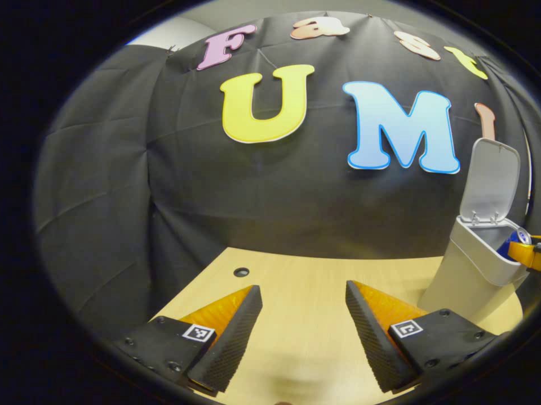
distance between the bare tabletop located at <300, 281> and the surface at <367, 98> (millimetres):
668
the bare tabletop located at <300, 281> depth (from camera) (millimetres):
501
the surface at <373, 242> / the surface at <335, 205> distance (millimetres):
204
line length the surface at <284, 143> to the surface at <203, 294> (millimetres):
578
